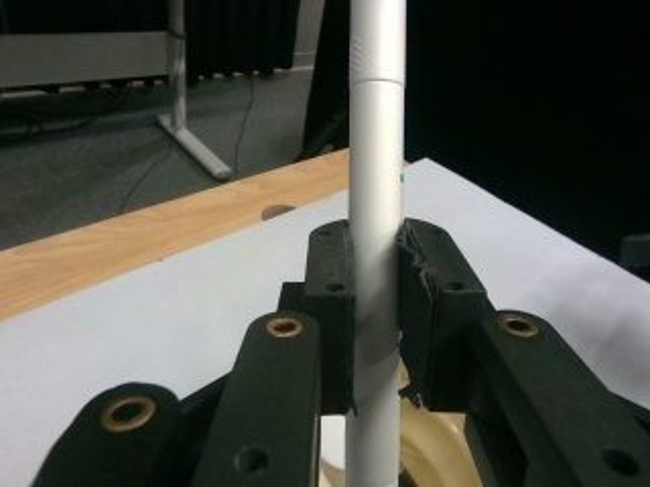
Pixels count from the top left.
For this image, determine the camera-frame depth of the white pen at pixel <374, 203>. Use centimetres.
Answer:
I'd say 9.4 cm.
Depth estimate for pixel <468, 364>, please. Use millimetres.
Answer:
75 mm.
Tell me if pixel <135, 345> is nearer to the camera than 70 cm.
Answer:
yes
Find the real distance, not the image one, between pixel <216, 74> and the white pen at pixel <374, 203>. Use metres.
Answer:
Somewhere around 2.415 m.
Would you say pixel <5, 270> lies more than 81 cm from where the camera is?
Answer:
no
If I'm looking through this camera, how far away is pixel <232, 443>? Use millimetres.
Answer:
Depth: 48 mm.
